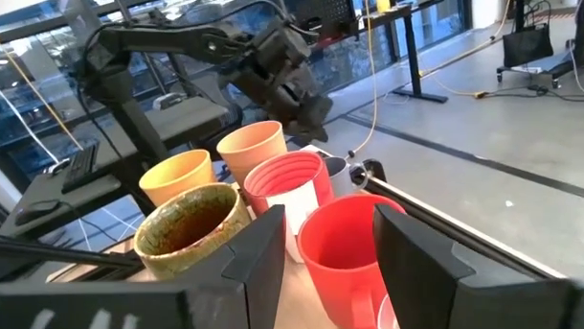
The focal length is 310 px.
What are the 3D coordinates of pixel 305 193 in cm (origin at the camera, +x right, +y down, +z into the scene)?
(1.3, 2.6, 28.7)

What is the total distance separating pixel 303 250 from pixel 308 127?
1.069 feet

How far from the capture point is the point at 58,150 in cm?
319.4

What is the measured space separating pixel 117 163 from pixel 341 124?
2.534 m

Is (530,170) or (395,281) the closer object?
(395,281)

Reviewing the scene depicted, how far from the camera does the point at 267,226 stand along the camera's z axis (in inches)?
3.33

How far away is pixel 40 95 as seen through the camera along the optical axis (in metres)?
2.985

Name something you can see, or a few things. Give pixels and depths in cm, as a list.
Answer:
- red cup [341, 249]: 27.9 cm

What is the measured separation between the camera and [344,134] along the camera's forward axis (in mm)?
3018

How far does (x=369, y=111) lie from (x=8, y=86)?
344.6 centimetres

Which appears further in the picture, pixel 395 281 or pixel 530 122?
pixel 530 122

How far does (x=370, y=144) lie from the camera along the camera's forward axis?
8.817 ft

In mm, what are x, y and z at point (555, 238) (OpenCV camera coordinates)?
(1219, 342, 1374)

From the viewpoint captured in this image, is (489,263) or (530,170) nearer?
(489,263)

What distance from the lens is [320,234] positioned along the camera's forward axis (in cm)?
26.7

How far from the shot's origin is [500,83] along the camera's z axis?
293.4 centimetres

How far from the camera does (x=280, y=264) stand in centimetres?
9.1

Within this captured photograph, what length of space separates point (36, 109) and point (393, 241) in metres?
3.875
